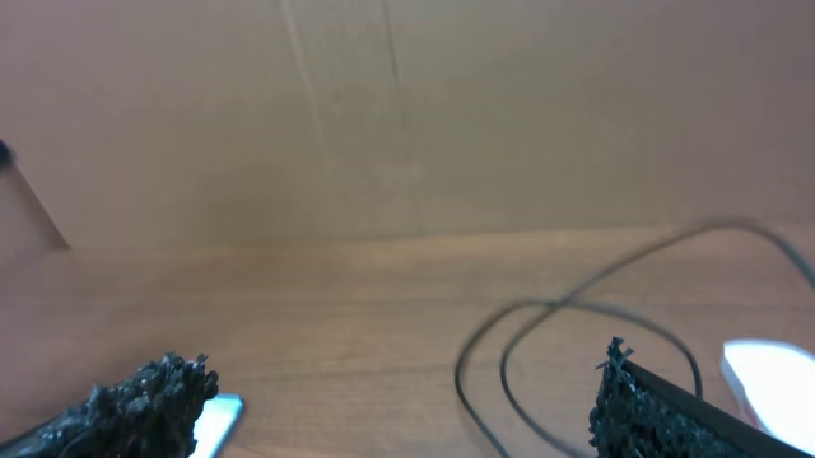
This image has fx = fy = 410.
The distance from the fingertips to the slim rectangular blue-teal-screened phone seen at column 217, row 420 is 16.1 in.
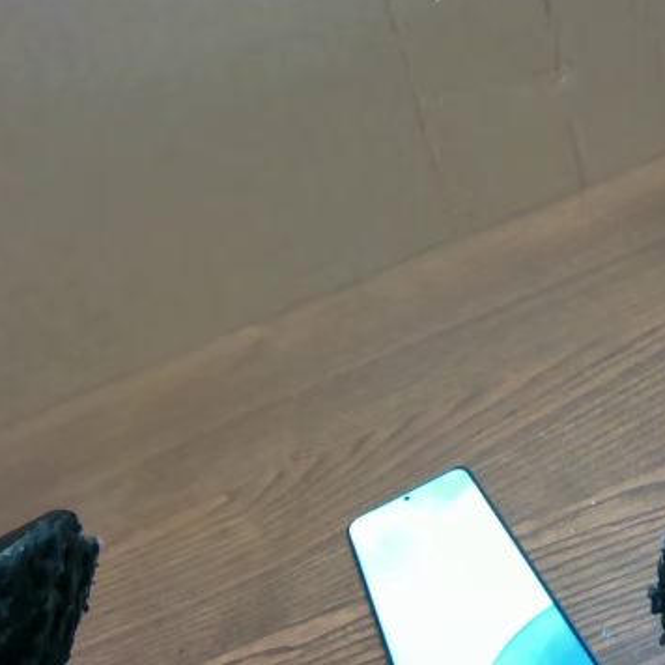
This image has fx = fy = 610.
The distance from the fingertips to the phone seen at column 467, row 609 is 7.5 in.
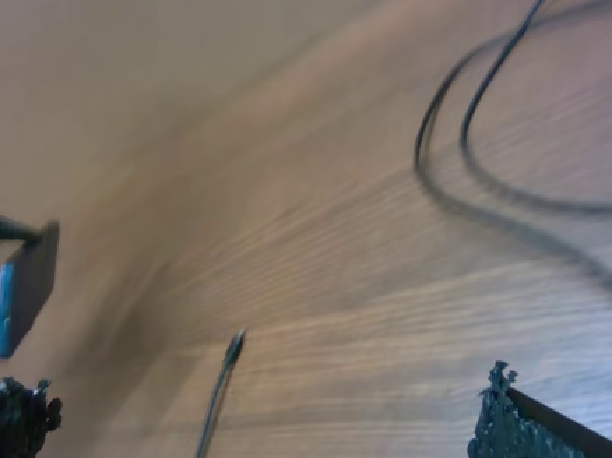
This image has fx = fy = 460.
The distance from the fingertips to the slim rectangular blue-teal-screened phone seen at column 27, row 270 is 12.3 in.
